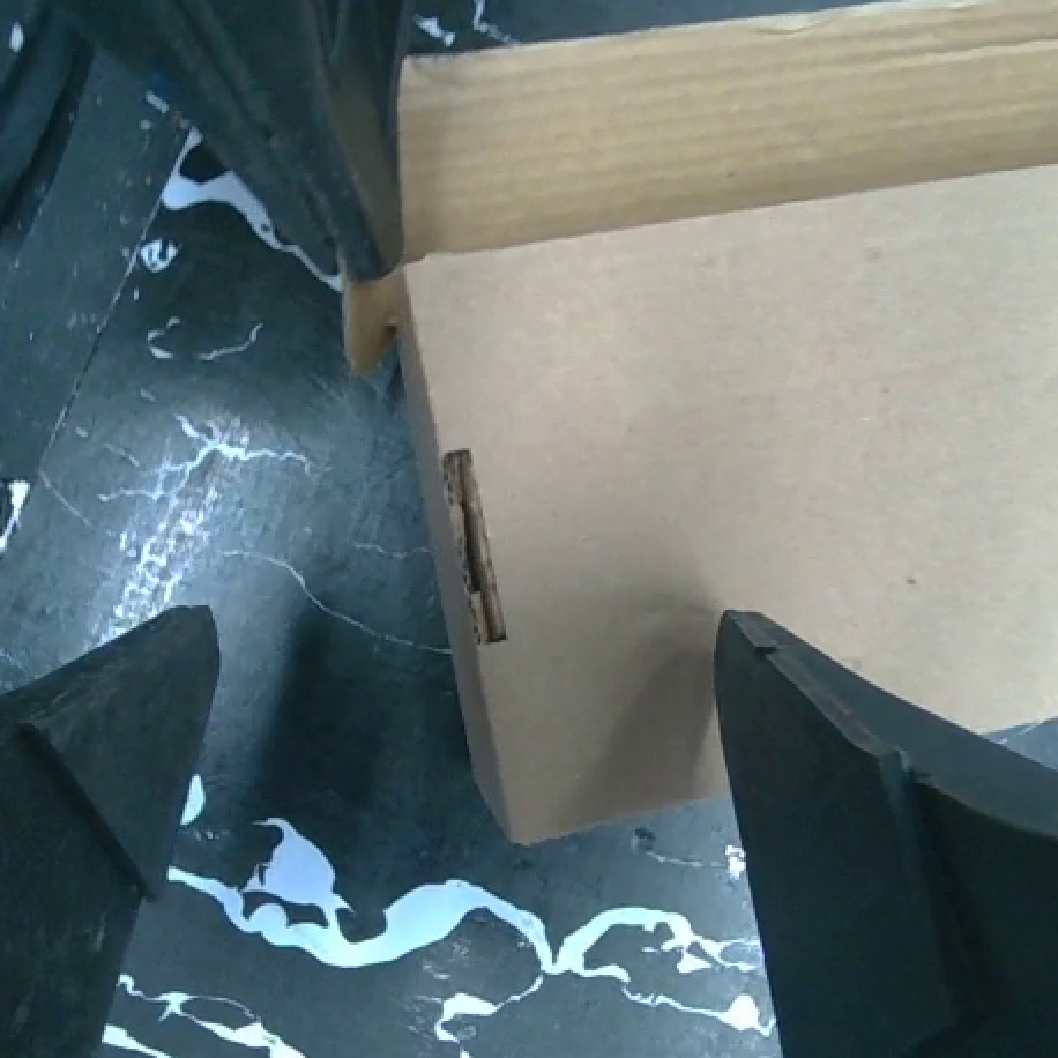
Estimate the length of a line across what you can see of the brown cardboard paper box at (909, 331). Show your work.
True span ~ 13.2 cm
Opposite edges: (836, 13), (1001, 726)
Span in the image = sqrt((1001 - 836)**2 + (726 - 13)**2) = 732 px
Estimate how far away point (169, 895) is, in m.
0.198
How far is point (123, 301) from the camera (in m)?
0.199
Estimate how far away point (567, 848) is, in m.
0.206
